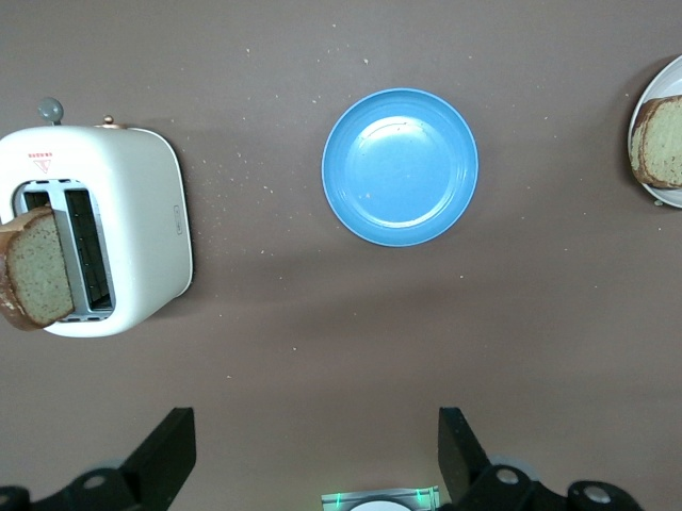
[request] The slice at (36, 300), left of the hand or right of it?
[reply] left
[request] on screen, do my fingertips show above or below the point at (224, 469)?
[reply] above
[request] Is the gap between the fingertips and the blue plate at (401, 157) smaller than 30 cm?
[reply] nope
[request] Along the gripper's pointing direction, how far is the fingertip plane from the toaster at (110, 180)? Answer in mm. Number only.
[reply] 253
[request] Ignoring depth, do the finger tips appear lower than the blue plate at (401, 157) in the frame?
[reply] yep
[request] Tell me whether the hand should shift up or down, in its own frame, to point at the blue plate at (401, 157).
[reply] up
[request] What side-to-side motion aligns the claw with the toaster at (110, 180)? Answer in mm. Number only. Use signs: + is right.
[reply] -222
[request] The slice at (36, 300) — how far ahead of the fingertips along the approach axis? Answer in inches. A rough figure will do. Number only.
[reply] 9
